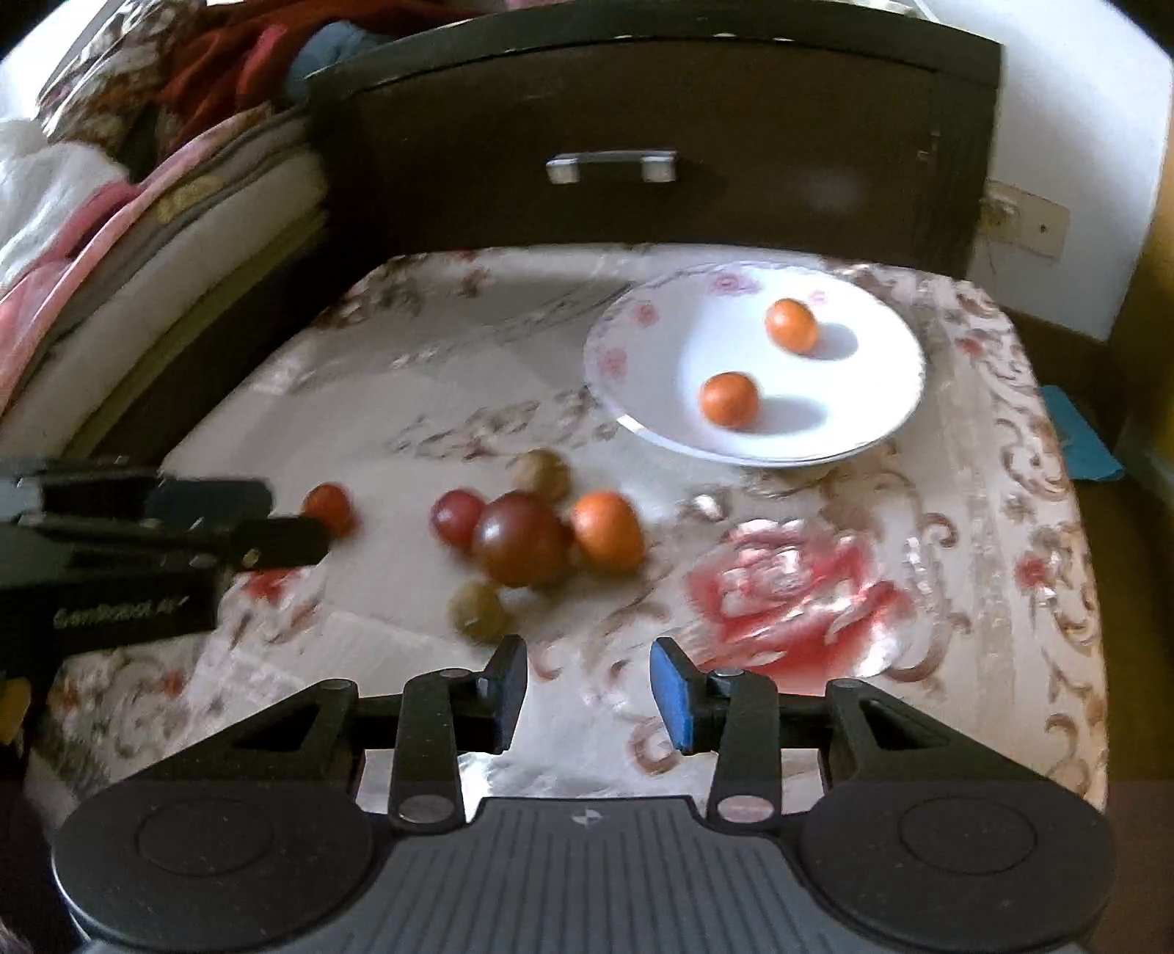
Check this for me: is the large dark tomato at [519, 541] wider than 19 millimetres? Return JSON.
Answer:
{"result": true}
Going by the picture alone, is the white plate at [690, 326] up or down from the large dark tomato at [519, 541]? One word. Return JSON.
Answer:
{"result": "up"}
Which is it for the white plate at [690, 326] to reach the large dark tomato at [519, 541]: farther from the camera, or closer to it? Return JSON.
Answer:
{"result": "closer"}
